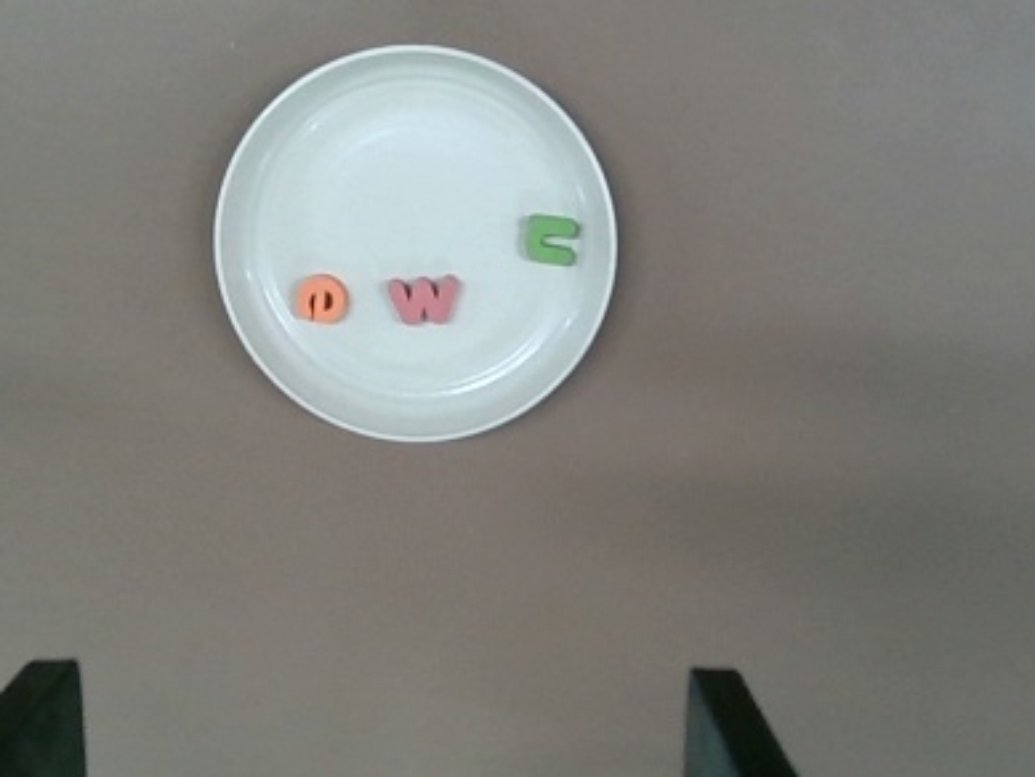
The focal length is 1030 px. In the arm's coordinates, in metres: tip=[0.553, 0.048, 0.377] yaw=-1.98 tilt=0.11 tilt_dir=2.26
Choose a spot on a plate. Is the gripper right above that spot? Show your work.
Plate: at (411, 166)
Spot straight below the gripper: (468, 279)
Offset right in the image ≈ -0.027 m
Offset up in the image ≈ 0.058 m
Image right, in the arm's axes = (cos(yaw), sin(yaw)) = (cos(-1.98), sin(-1.98)) = (-0.398, -0.917)
Image up, in the arm's axes = (-sin(yaw), cos(yaw)) = (0.917, -0.398)
Move = offset right × image right + offset up × image up = -0.027 × (-0.398, -0.917) + 0.058 × (0.917, -0.398) = (0.064, 0.002) m
New position = tip + move = (0.553, 0.048) + (0.064, 0.002) = (0.617, 0.050) m
Distance to move = √(0.064² + 0.002²) = 0.064 m
Lined up (within 0.02 m)? 0.064 ≥ 0.02, so no
